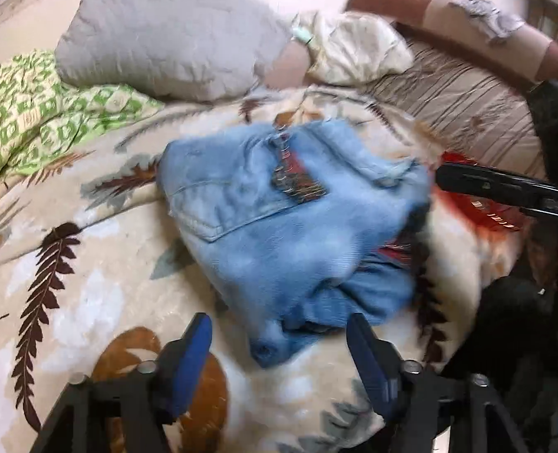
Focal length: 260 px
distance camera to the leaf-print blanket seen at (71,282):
17.3 cm.
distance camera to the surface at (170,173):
20.2 cm.
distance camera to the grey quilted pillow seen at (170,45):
39.9 cm.
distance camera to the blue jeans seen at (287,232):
14.8 cm.
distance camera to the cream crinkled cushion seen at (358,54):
65.4 cm.
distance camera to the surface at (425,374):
6.3 cm.
